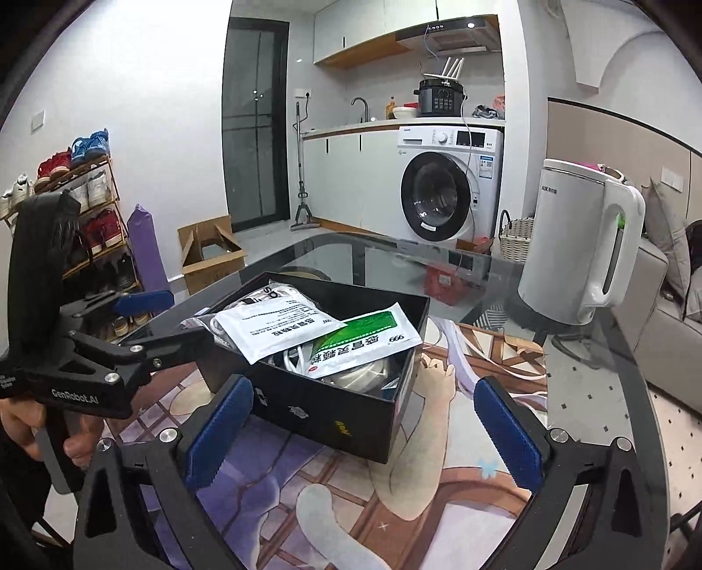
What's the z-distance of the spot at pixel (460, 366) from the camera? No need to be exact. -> About 25 cm from the camera.
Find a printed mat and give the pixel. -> (438, 504)
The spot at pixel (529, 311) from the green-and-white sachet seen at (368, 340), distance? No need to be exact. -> Straight line: 32 cm.
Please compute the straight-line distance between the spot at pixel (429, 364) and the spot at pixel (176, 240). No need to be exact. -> Looks like 155 cm.
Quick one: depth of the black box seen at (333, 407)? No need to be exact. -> Maybe 15 cm.
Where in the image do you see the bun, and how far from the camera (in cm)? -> I can't spot any bun.
